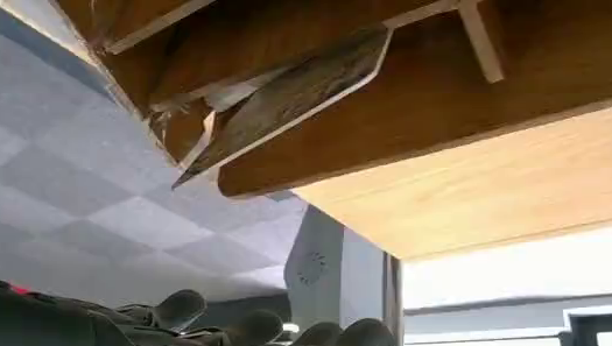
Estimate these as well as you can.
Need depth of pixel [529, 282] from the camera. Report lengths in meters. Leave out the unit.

2.90

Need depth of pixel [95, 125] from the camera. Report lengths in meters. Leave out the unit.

1.79

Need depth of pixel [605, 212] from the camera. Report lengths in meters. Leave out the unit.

0.48

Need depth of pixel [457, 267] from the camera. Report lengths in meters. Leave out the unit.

2.80

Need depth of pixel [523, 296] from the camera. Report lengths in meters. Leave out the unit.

3.12

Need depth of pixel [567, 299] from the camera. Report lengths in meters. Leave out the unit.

3.11

